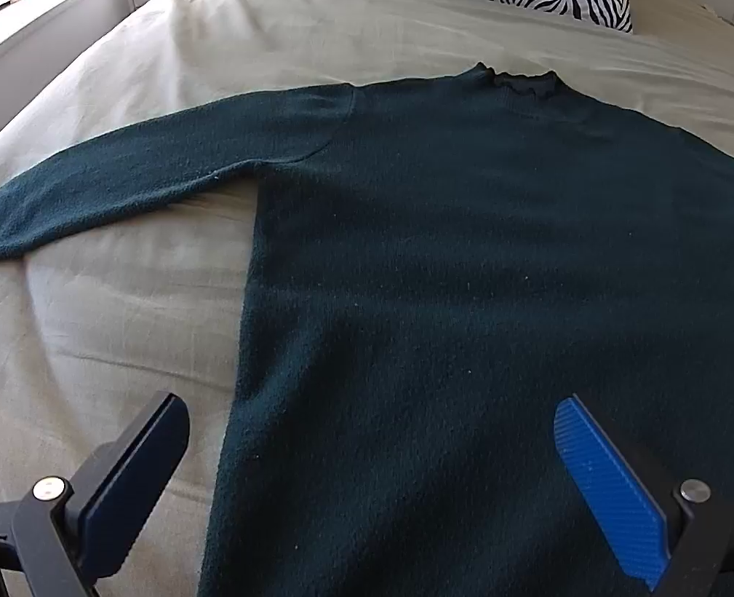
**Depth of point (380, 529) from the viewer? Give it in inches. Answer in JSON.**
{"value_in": 7.1}

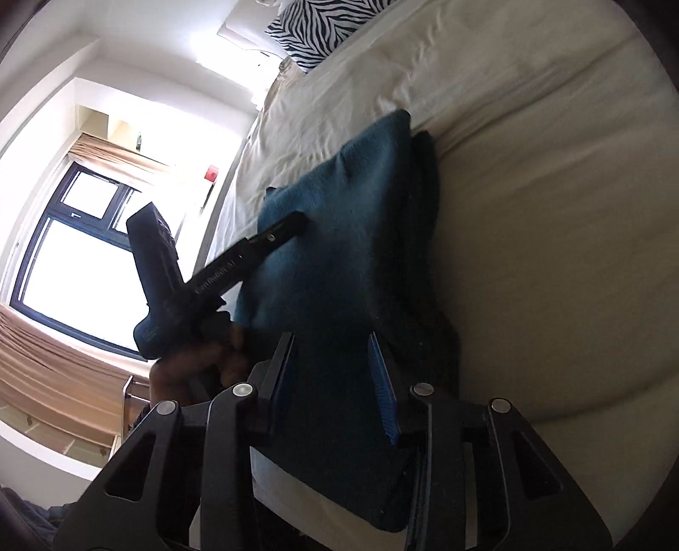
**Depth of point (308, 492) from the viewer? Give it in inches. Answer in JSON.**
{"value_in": 5.1}

